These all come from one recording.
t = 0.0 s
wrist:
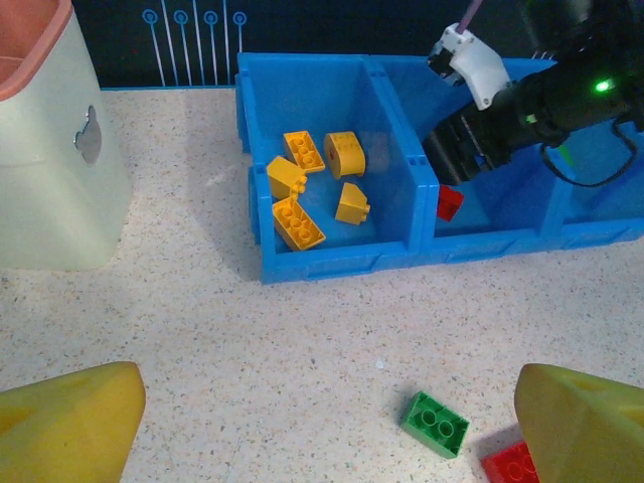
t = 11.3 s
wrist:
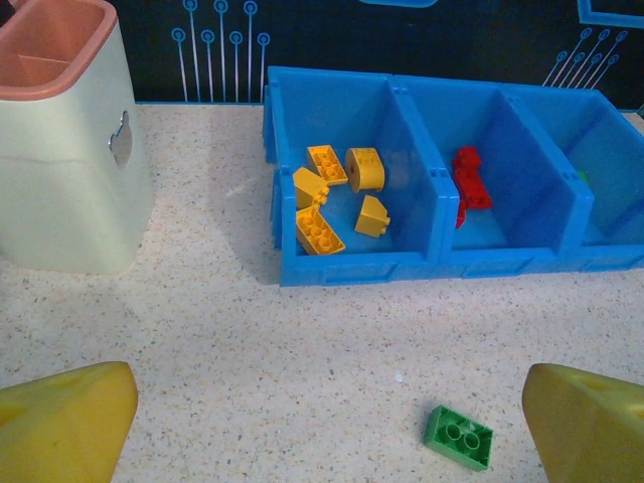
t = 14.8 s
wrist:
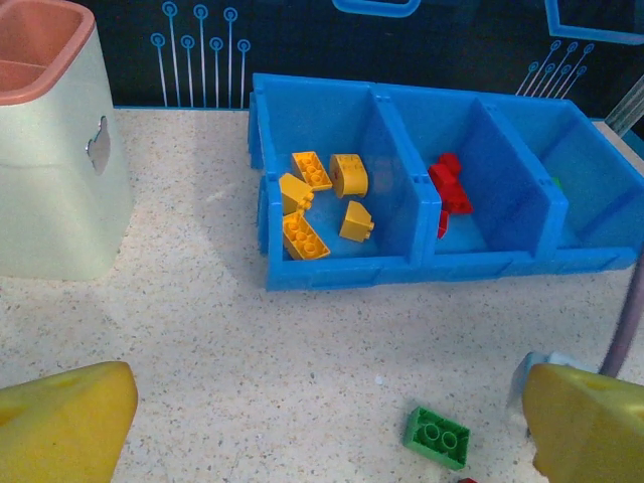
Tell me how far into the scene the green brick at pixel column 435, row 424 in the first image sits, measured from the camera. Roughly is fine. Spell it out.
Thirty-three centimetres.
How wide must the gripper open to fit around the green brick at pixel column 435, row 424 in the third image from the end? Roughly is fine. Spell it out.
Four centimetres.
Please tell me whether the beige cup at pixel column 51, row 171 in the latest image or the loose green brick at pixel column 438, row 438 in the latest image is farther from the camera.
The loose green brick.
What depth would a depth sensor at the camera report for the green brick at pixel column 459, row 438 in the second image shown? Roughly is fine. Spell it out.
Thirty-two centimetres.
